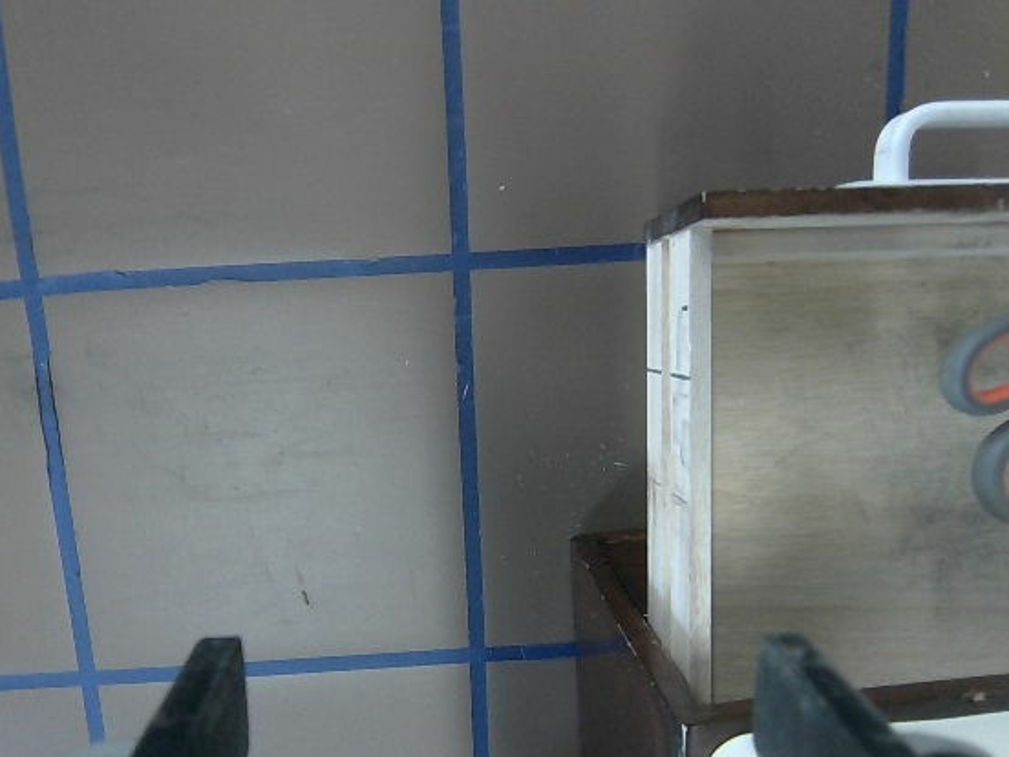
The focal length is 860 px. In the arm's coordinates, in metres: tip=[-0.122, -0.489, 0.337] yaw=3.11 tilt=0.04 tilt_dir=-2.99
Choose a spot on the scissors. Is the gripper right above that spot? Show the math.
Scissors: pixel (966, 394)
Where the gripper would land: (449, 389)
Offset right in the image ≈ 0.223 m
Offset up in the image ≈ 0.010 m
Image right, in the arm's axes = (cos(yaw), sin(yaw)) = (cos(3.11), sin(3.11)) = (-1.000, 0.032)
Image up, in the arm's axes = (-sin(yaw), cos(yaw)) = (-0.032, -1.000)
Move = offset right × image right + offset up × image up = 0.223 × (-1.000, 0.032) + 0.010 × (-0.032, -1.000) = (-0.223, -0.003) m
Goal = tip + move = (-0.122, -0.489) + (-0.223, -0.003) = (-0.345, -0.492) m
Distance to move = √((-0.223)² + (-0.003)²) = 0.223 m
Lined up (within 0.02 m)? 0.223 ≥ 0.02, so no
